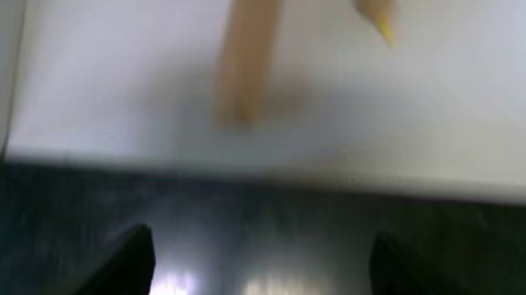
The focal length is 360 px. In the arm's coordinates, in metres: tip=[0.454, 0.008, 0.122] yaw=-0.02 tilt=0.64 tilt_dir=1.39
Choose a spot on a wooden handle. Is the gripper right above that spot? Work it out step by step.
Wooden handle: pixel (245, 58)
Spot straight below the gripper: (256, 177)
Offset right in the image ≈ -0.005 m
Offset up in the image ≈ 0.055 m
Image right, in the arm's axes = (cos(yaw), sin(yaw)) = (cos(-0.02), sin(-0.02)) = (1.000, -0.020)
Image up, in the arm's axes = (-sin(yaw), cos(yaw)) = (0.020, 1.000)
Move = offset right × image right + offset up × image up = -0.005 × (1.000, -0.020) + 0.055 × (0.020, 1.000) = (-0.004, 0.055) m
New position = tip + move = (0.454, 0.008) + (-0.004, 0.055) = (0.450, 0.063) m
Length of the move = √((-0.004)² + 0.055²) = 0.055 m
Lined up (within 0.02 m)? 0.055 ≥ 0.02, so no
